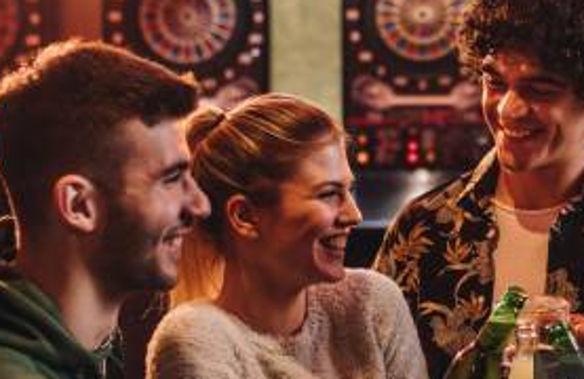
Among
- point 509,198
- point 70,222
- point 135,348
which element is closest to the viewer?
point 70,222

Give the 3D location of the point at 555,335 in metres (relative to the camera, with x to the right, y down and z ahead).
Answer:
(0.33, 0.19, 1.54)

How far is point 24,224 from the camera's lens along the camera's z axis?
1.51m

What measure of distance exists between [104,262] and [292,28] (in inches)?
169

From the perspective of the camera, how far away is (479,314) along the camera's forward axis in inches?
87.0

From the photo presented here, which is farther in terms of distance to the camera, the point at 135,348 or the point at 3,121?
the point at 135,348

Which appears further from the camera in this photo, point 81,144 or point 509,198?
point 509,198

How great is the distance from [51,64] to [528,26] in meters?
1.05

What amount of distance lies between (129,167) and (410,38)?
148 inches

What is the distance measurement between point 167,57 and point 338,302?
11.4ft

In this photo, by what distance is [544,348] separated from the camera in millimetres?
1542

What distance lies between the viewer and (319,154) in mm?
1816

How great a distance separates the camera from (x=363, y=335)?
6.24 feet

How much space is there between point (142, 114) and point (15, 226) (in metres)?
0.22

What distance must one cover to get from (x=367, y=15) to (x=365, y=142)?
20.6 inches

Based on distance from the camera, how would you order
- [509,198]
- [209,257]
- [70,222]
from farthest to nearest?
[509,198], [209,257], [70,222]

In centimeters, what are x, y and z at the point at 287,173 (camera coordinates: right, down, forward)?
(-1, -2, 180)

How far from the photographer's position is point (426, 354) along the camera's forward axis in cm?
225

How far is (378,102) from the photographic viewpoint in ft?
16.9

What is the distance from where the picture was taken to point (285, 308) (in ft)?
6.06

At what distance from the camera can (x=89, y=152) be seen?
4.89ft

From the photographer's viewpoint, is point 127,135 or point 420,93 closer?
point 127,135

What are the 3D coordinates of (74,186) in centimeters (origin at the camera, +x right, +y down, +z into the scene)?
(-25, 0, 148)
